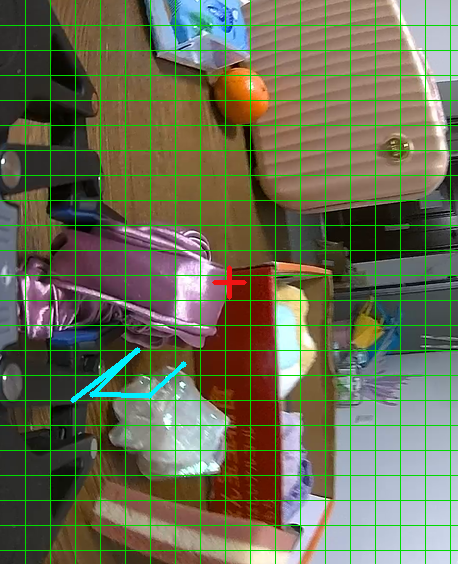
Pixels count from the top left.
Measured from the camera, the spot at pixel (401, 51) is 32 cm away.
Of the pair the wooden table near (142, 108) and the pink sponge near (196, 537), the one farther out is the wooden table.
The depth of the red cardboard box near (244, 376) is 26 cm.
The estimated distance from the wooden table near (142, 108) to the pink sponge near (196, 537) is 28 cm.
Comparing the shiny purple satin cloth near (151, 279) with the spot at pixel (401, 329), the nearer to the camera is the shiny purple satin cloth near (151, 279).
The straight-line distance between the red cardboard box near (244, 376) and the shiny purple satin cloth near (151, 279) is 17 cm.
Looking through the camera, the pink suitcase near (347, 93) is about 36 cm away.
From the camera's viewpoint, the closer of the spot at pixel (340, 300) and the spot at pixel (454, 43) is the spot at pixel (454, 43).
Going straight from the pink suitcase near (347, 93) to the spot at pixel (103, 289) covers 38 cm.
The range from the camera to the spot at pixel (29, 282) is 11 cm.
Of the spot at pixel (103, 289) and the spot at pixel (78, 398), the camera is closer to the spot at pixel (78, 398).
